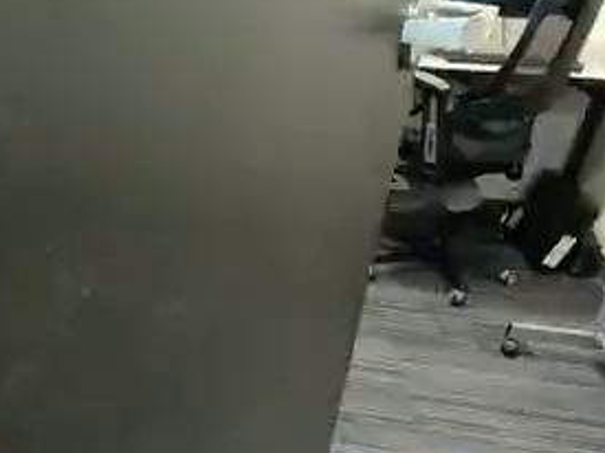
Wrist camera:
(1) Estimate how far from the lens the chair at (520,84) is. Report lengths in m. Tell me briefly.
Solution: 2.11 meters, roughly.
(2) How far away from the viewer does the point at (432,163) sit? Report lengths in m. Tell me briefly.
Solution: Its depth is about 2.21 meters.
(3) Depth of the point at (498,128) from the viewer? Report lengths in m. Tell me briefly.
Solution: It's 2.21 meters away.
(4) What's the depth to the point at (524,280)? Report lengths in m. Tell me briefly.
Solution: Roughly 2.58 meters from the viewpoint.
